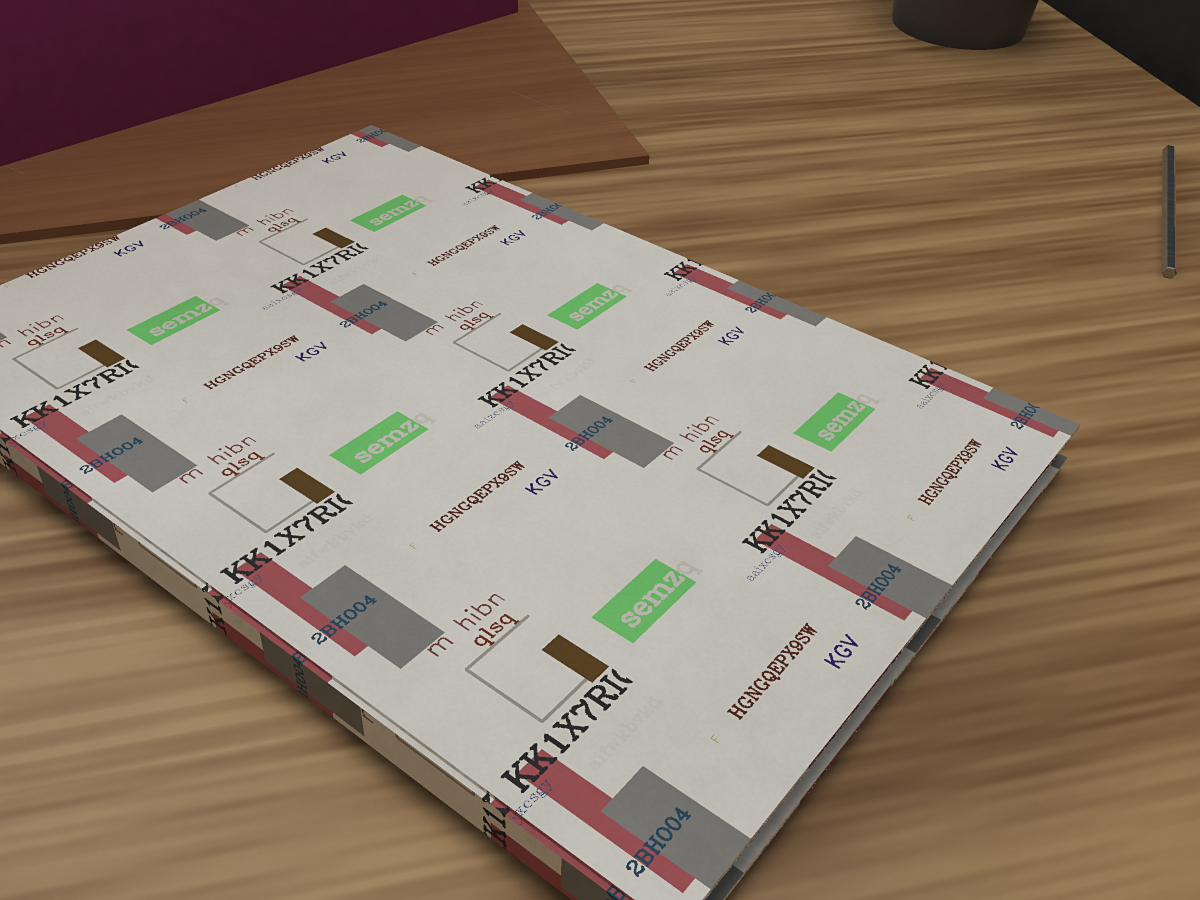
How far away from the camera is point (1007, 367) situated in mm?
291

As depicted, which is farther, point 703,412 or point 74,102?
point 74,102

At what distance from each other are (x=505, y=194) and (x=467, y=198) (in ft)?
0.034

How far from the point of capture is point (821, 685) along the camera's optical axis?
0.197m

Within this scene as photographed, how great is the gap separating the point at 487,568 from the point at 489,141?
194 millimetres

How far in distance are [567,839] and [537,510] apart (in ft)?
0.230

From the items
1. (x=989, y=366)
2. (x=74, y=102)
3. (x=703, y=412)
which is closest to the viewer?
(x=703, y=412)

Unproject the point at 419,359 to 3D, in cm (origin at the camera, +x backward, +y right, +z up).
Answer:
(-26.3, -4.0, 2.0)

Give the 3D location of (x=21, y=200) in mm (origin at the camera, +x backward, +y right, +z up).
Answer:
(-332, -160, 69)

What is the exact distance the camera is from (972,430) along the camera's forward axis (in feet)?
0.822

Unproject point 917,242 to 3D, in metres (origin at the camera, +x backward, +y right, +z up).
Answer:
(-0.337, 0.089, 0.058)

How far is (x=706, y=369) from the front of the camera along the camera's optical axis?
264 millimetres

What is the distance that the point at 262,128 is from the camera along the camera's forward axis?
0.371 m

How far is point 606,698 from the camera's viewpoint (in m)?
0.194

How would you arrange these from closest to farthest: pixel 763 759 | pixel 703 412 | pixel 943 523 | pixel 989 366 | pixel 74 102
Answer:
1. pixel 763 759
2. pixel 943 523
3. pixel 703 412
4. pixel 989 366
5. pixel 74 102

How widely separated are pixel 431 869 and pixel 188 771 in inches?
1.75

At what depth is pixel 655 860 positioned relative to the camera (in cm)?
17.2

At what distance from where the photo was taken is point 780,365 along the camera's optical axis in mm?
266

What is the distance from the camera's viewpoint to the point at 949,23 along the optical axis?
44.4cm

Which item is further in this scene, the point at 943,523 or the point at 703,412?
the point at 703,412

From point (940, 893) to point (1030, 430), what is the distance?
0.106m

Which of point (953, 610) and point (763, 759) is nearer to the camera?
point (763, 759)

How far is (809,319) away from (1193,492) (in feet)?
0.298
